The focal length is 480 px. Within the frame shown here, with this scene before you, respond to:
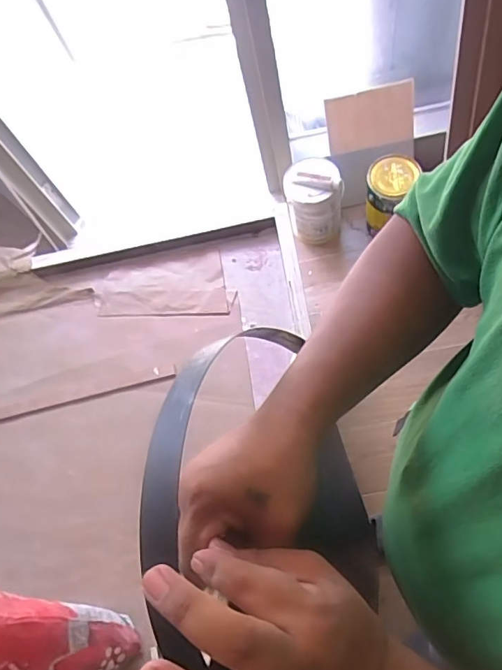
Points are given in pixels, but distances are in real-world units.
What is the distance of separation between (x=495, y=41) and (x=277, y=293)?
0.700 meters

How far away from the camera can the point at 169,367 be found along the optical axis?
117.8cm

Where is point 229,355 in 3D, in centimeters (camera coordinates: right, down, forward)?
(-4.8, 5.7, 116.8)

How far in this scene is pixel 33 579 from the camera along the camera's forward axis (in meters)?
1.039

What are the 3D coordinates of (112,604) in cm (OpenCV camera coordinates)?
(-29.3, 57.1, 97.8)

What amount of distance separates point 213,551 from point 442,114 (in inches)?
60.69

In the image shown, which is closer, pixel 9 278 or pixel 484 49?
pixel 484 49

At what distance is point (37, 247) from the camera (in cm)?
135.9

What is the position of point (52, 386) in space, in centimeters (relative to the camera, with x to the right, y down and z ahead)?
(-46.0, 13.0, 118.8)

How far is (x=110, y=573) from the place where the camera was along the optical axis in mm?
1007

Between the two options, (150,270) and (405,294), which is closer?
(405,294)

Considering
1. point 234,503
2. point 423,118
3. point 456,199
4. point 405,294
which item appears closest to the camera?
point 234,503

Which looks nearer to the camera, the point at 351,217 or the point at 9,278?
the point at 9,278

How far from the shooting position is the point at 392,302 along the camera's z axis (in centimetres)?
36.3

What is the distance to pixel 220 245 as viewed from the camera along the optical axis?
1.243 m

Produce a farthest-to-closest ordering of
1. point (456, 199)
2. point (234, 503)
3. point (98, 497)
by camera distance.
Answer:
point (98, 497), point (456, 199), point (234, 503)

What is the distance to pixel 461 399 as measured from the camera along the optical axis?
27.6 centimetres

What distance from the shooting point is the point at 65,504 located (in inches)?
42.33

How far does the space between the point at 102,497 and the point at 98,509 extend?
0.089ft

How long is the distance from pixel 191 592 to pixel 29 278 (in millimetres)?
1247

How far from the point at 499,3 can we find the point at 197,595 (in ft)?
4.083

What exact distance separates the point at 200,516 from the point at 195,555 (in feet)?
0.072

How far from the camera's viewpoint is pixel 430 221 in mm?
350
